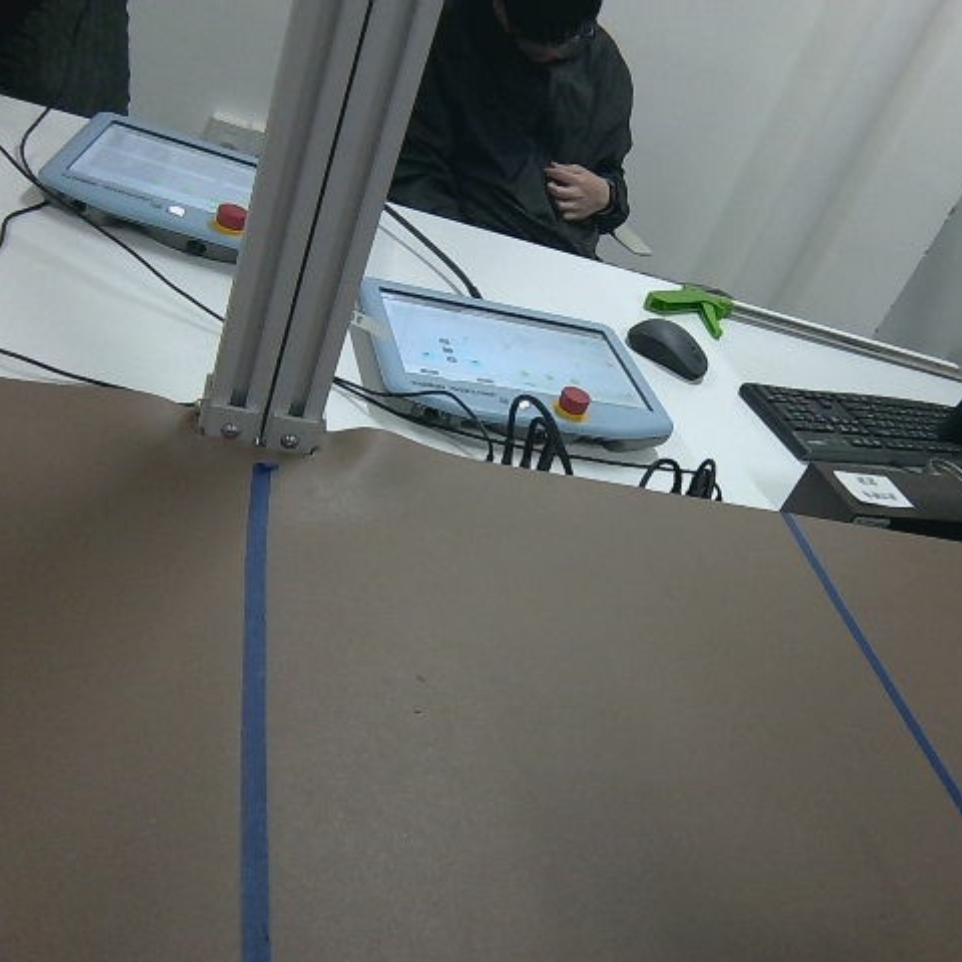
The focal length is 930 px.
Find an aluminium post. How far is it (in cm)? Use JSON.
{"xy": [319, 221], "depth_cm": 47.2}
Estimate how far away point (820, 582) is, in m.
0.68
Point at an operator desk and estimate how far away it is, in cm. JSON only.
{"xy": [69, 301], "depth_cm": 77.3}
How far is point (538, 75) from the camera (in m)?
1.64
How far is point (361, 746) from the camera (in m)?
0.42
